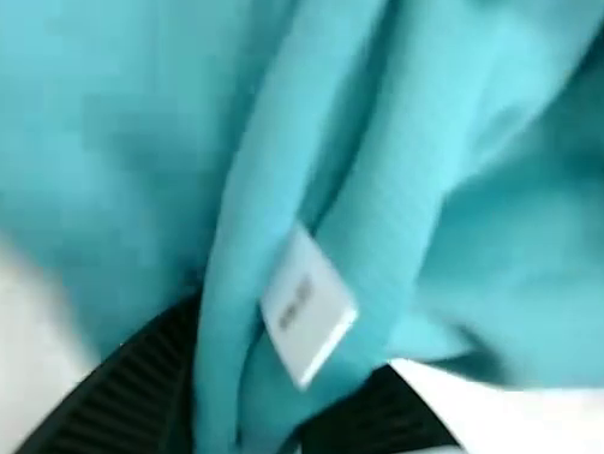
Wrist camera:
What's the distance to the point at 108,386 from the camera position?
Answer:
Roughly 0.094 metres
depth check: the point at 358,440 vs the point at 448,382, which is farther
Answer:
The point at 448,382
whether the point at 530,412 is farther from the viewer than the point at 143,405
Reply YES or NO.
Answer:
YES
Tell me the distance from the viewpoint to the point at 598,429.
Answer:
Roughly 0.168 metres
